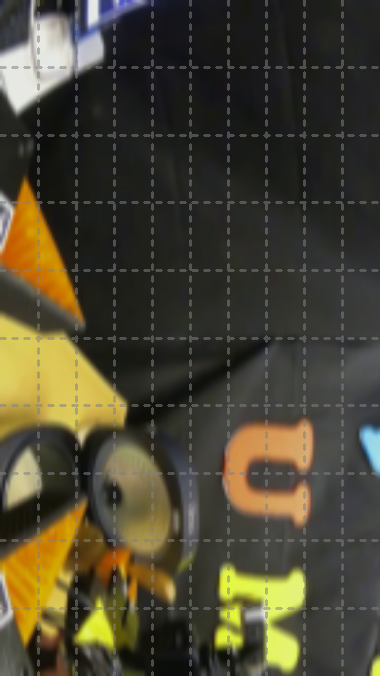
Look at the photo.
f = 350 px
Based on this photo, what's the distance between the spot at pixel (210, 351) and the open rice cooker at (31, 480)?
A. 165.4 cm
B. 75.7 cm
B.
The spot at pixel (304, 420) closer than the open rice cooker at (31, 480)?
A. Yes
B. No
B.
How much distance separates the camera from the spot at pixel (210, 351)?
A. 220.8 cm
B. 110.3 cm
B.
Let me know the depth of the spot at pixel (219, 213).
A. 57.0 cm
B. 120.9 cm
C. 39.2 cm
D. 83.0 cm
D.
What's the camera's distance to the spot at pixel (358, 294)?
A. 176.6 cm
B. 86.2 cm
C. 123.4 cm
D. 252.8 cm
B.
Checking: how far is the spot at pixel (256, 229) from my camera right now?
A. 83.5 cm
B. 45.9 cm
A.
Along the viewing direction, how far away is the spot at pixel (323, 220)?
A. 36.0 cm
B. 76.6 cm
B.
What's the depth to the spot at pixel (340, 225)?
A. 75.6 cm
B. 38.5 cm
A.
